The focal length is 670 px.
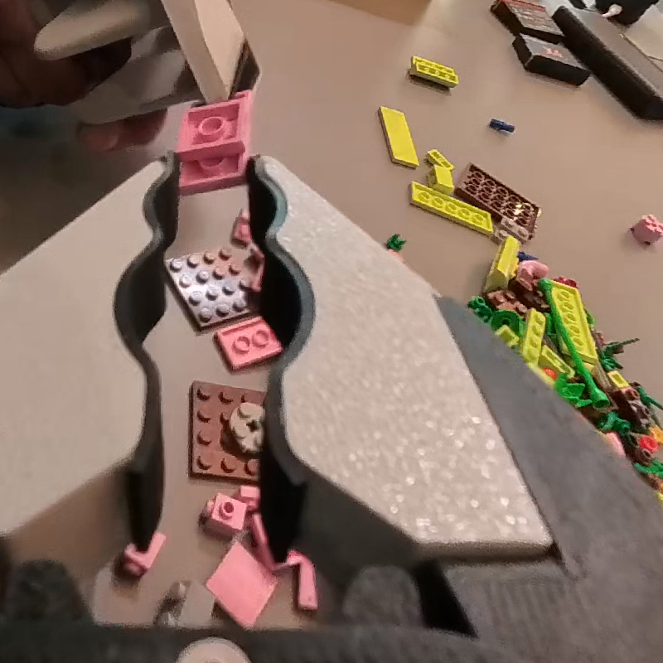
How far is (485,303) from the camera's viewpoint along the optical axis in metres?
0.320

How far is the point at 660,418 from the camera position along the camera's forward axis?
34.8 centimetres

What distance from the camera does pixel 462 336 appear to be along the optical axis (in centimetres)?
9.3

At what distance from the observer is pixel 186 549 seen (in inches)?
8.01

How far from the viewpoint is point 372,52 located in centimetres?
43.9

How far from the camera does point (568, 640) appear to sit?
0.216 feet

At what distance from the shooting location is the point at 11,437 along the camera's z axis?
71 mm

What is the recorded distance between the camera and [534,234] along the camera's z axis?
1.267ft
